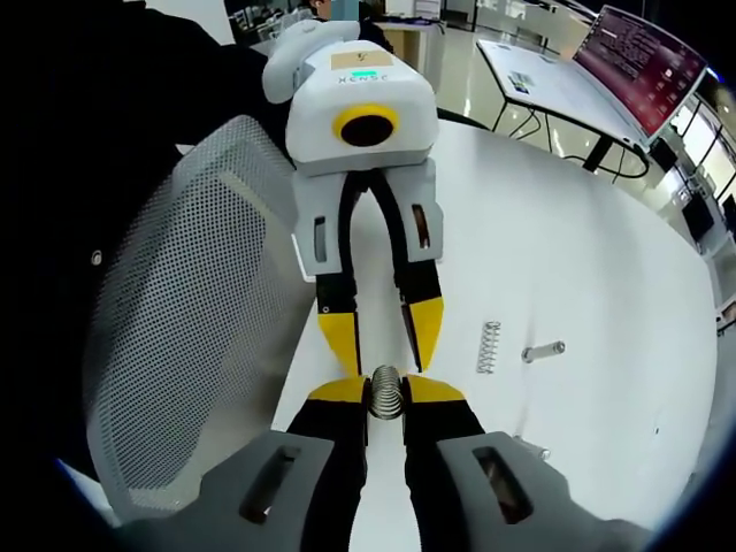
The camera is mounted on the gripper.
Is pixel (493, 206) or is pixel (445, 381) the farther one from the camera?
Pixel (493, 206)
Need depth of pixel (276, 327) from the camera.
Approximately 25.1 centimetres
How far would I have to move to get from pixel (382, 317) to pixel (493, 206) in a straight line?
Approximately 20.5 centimetres
Say which is nearer to the lens: pixel (214, 322) or pixel (565, 257).
Pixel (214, 322)
Pixel (382, 317) is how far from the camera?
Approximately 23.5 centimetres
Depth to pixel (476, 340), please.
Approximately 21.9 centimetres
